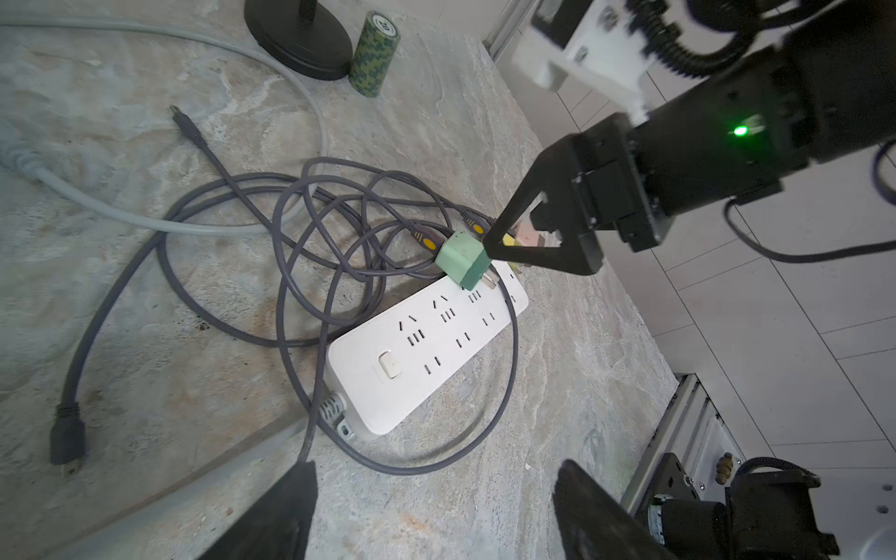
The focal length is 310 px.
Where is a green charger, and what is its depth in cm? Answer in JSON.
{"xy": [462, 257], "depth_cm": 28.5}
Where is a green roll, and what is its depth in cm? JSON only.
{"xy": [378, 41], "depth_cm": 32.9}
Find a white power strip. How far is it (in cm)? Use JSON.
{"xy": [393, 360], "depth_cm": 23.0}
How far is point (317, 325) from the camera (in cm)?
24.2
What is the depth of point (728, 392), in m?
0.531
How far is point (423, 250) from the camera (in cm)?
32.7
